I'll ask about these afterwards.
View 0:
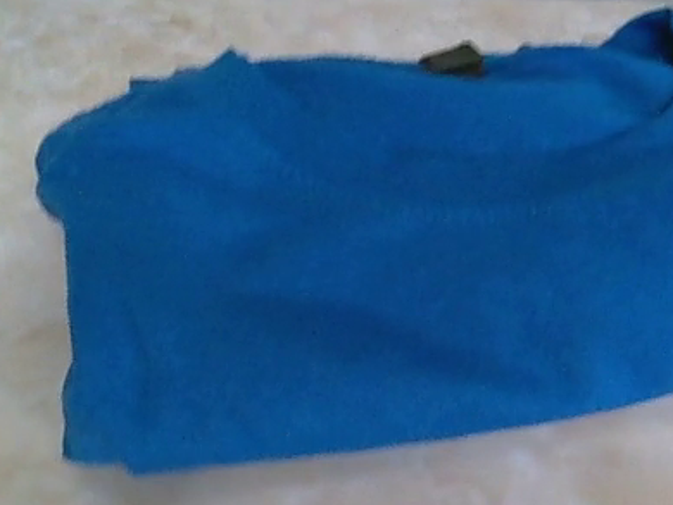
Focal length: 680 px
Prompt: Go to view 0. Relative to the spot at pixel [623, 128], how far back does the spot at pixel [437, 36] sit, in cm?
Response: roughly 16.1 centimetres

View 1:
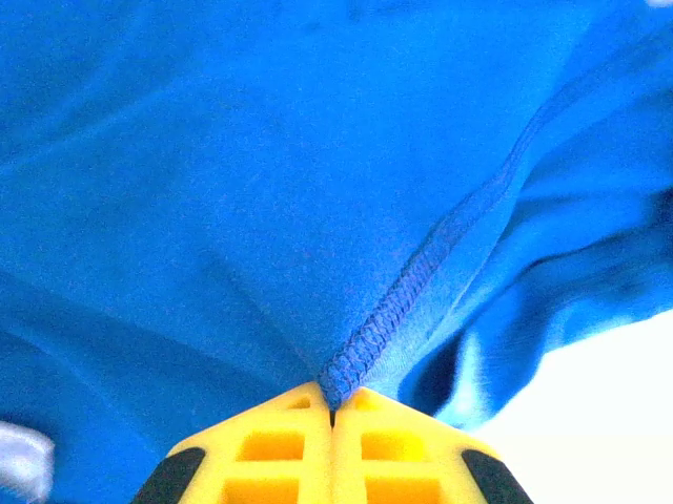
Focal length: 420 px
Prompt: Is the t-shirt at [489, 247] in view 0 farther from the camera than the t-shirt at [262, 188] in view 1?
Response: yep

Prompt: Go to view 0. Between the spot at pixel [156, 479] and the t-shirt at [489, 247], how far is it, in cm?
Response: roughly 10.4 centimetres

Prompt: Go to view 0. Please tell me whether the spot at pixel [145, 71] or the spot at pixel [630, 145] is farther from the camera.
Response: the spot at pixel [145, 71]

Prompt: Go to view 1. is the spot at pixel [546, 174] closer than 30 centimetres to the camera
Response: yep

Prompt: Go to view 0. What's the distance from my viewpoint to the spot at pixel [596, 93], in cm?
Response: roughly 19.5 centimetres

